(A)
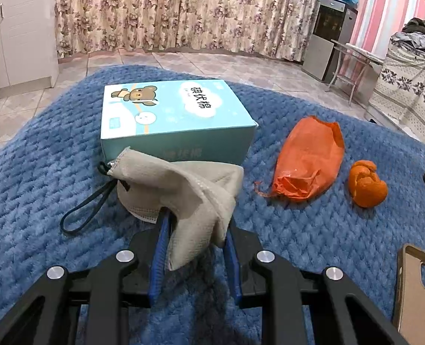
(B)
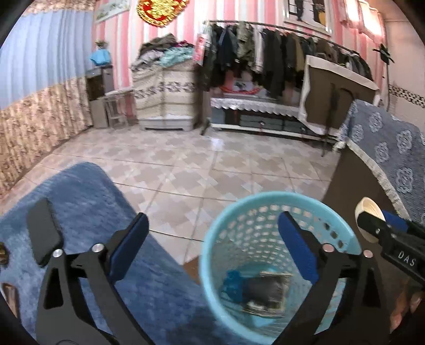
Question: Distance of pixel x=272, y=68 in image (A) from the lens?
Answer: ~219.0 cm

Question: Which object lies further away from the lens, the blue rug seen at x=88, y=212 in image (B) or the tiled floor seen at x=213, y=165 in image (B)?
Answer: the tiled floor

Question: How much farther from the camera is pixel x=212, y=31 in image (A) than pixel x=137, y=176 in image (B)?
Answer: 88.9 cm

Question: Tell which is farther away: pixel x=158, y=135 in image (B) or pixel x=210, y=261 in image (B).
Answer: pixel x=158, y=135 in image (B)

